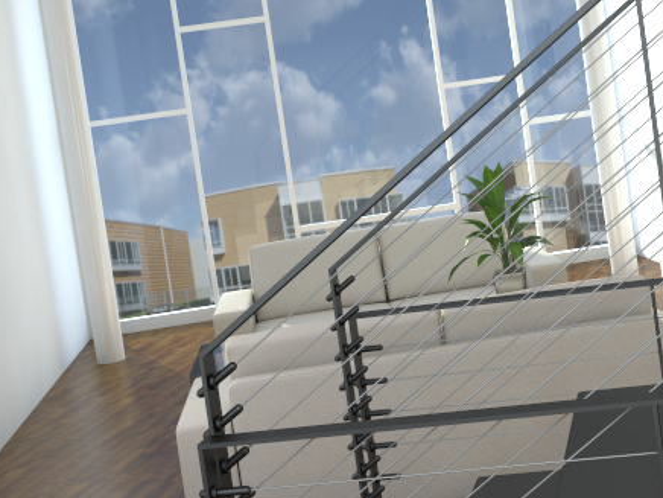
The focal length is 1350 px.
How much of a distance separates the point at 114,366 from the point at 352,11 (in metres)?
2.63

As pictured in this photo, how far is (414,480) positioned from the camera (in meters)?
3.94

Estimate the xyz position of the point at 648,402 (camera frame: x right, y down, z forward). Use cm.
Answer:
(45, 22, 192)

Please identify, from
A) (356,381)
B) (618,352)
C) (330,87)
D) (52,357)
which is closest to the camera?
(356,381)

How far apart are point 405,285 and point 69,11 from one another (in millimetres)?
2338

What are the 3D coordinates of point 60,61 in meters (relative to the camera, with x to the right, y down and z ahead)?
(-1.42, -0.99, 7.16)

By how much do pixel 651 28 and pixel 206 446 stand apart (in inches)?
228

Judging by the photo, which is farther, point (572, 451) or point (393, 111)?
point (393, 111)

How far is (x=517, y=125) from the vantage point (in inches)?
330

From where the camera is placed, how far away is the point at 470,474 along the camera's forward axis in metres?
3.95

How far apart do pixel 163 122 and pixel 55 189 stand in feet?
2.75

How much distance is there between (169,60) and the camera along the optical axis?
823cm

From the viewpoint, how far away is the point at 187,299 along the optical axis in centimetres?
838

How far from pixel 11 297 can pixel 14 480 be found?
4.36 ft

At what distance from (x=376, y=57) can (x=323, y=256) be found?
2.11 metres

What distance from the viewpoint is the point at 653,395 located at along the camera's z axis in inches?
76.5

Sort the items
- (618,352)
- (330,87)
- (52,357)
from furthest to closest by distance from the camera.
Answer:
1. (330,87)
2. (52,357)
3. (618,352)

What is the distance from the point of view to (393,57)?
27.2 ft

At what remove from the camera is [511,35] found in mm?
8297

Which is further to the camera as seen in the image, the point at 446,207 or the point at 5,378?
the point at 446,207

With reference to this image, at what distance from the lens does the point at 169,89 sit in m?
8.24

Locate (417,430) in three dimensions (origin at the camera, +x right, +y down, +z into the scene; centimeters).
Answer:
(25, 52, 392)

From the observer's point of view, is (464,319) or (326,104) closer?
(464,319)
